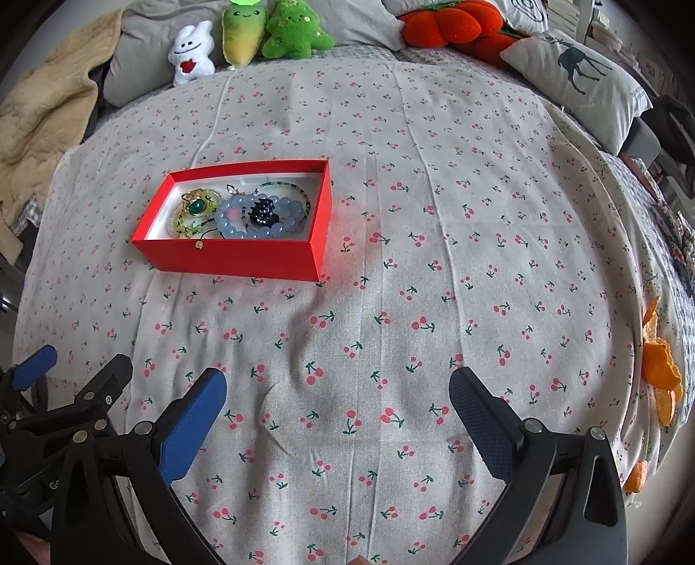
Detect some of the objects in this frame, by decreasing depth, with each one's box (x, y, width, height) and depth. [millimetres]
blue bead bracelet: [214, 193, 94, 46], 205 mm
red box: [132, 160, 200, 122], 199 mm

